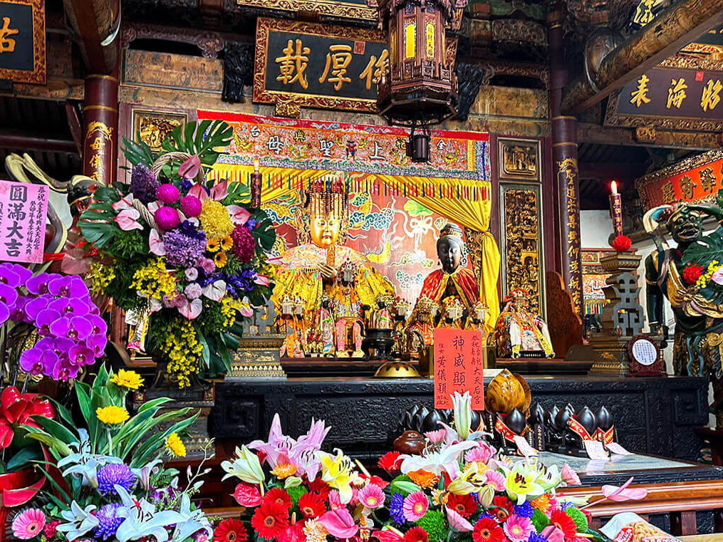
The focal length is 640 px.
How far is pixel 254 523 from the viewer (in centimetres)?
99

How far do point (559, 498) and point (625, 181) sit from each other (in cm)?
923

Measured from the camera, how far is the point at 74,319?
1006 millimetres

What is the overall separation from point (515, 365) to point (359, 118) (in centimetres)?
356

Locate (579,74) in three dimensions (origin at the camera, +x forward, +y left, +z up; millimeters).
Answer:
(6752, -2257, 2037)

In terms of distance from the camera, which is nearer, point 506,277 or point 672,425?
point 672,425

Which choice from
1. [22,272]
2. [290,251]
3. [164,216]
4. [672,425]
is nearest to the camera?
[22,272]

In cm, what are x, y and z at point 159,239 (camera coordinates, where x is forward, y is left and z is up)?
(161, 51, 8)

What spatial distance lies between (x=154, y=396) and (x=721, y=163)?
25.6 ft

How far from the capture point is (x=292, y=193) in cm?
661

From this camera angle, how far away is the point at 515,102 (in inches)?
280

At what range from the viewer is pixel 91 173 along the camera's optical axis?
221 inches

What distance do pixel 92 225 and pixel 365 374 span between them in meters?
3.10

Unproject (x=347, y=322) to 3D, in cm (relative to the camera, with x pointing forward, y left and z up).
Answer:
(649, 15, -53)

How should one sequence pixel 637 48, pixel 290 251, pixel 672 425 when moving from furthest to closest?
pixel 290 251
pixel 637 48
pixel 672 425

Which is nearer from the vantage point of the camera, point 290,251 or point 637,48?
point 637,48

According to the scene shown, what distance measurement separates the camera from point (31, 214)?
1.34 metres

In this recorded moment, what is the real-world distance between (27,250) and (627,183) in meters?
9.54

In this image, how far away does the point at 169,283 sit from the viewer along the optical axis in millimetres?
1633

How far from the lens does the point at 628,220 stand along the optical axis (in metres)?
9.94

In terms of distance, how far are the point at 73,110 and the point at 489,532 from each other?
632cm

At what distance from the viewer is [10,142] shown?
23.6 ft

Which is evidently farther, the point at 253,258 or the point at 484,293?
the point at 484,293
